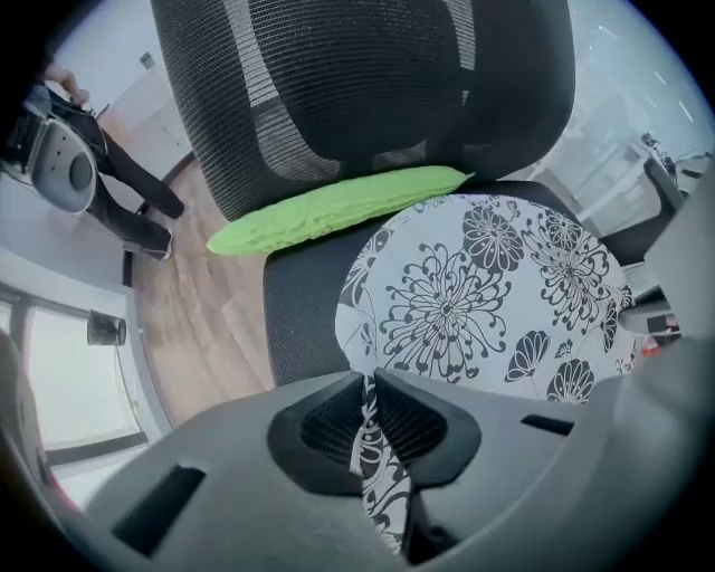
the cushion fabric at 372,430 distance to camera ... 3.8 inches
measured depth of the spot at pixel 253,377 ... 21.1 inches
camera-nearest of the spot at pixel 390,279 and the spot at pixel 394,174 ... the spot at pixel 390,279
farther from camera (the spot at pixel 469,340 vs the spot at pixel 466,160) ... the spot at pixel 466,160
